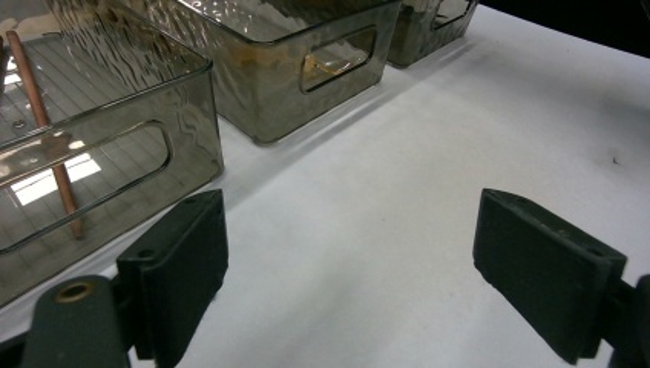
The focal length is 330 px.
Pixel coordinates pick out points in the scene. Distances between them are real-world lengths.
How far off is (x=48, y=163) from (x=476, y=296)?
207 millimetres

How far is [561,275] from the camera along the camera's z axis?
6.9cm

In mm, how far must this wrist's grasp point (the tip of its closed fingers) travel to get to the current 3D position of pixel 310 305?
76

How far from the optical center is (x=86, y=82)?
0.879ft

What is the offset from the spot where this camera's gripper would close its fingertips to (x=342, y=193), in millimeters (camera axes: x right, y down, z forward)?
(2, -1, 104)

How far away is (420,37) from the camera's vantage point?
32.5 cm

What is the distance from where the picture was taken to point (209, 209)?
85 millimetres

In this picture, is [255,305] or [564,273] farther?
[255,305]

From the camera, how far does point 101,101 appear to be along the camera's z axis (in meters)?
0.253

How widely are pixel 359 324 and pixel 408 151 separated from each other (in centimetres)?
14.0

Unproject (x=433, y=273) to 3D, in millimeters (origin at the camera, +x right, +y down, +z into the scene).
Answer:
(60, 50, 185)

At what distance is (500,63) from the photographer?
0.377 m

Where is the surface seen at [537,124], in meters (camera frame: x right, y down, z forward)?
(0.192, -0.054, 0.298)

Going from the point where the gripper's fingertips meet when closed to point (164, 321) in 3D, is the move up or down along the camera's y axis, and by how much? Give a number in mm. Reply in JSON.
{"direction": "down", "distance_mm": 19}

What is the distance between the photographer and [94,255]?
0.170 meters

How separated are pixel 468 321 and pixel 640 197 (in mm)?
189

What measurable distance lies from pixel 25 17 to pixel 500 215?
40.6 cm

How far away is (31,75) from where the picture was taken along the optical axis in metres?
0.261

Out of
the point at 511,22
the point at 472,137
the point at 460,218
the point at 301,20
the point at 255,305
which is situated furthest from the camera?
the point at 511,22

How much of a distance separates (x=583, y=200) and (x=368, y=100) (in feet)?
0.590

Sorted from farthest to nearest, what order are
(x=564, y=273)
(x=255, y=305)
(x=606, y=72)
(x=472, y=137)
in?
(x=606, y=72) → (x=472, y=137) → (x=255, y=305) → (x=564, y=273)

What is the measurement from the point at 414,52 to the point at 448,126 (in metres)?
0.100

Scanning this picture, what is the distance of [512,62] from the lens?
1.258 ft

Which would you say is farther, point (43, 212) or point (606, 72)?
point (606, 72)

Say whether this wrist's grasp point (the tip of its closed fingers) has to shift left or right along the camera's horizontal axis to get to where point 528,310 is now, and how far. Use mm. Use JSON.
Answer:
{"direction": "right", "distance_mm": 39}

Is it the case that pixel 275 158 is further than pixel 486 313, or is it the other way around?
pixel 275 158

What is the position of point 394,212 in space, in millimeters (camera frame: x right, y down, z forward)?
(44, 18, 212)
